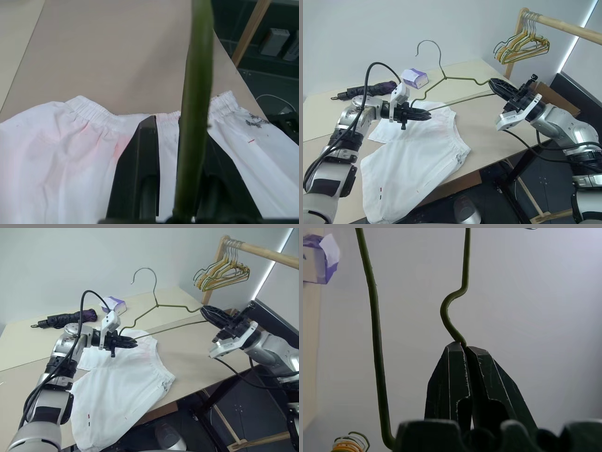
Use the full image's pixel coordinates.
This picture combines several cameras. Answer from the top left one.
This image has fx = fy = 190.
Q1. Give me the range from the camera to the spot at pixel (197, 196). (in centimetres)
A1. 6.7 centimetres

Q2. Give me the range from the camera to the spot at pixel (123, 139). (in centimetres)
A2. 21.8 centimetres

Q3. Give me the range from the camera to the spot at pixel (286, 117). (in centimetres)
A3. 88.6 centimetres

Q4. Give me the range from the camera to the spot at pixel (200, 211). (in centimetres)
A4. 6.5 centimetres

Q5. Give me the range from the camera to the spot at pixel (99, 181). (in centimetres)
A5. 19.1 centimetres

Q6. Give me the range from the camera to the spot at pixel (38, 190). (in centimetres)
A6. 18.4 centimetres

